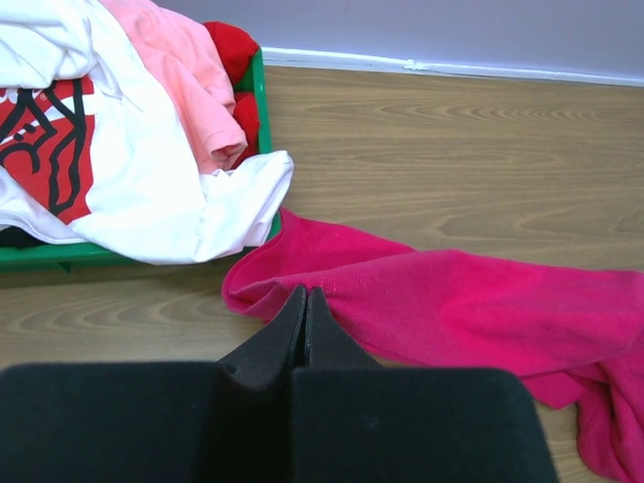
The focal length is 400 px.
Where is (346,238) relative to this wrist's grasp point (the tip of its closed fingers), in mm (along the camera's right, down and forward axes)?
(28, -26, 231)

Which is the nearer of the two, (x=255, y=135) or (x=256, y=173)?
(x=256, y=173)

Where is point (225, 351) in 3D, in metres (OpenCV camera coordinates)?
(-0.089, 0.095, 0.353)

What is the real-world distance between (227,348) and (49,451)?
341mm

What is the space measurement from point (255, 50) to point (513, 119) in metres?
0.357

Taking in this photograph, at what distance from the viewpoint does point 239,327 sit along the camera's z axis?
1.194 ft

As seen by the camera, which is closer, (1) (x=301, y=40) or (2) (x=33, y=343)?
(2) (x=33, y=343)

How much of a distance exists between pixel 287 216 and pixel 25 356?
24.9cm

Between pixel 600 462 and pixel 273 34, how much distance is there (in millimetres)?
580

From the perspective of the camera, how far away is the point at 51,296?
1.136ft

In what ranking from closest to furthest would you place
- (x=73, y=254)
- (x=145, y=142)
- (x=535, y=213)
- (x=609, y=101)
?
(x=73, y=254)
(x=145, y=142)
(x=535, y=213)
(x=609, y=101)

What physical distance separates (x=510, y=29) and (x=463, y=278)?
1.263ft

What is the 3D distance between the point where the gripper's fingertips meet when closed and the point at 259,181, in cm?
19.9

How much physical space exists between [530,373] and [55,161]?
445 mm

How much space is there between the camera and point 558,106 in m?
0.561

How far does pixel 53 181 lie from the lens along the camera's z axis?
315 mm

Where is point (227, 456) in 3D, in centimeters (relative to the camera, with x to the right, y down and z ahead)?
(-1.1, 2.3, 4.3)

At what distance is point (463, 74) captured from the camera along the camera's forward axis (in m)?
0.554

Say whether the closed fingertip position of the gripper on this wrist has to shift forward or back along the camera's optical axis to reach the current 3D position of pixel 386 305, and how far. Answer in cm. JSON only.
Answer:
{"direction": "forward", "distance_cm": 15.2}

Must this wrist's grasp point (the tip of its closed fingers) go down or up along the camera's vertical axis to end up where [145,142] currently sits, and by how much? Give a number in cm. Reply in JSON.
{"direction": "up", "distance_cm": 10.6}

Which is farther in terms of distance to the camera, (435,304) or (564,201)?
(564,201)

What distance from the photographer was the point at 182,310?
14.23 inches

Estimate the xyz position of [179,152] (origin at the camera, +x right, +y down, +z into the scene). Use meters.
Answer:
(-0.125, -0.081, 0.338)

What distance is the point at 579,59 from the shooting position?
0.578m

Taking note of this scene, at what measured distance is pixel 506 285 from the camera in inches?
14.10

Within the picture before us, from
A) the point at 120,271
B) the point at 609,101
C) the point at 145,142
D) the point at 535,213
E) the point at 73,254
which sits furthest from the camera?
the point at 609,101

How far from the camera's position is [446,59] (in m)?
0.556
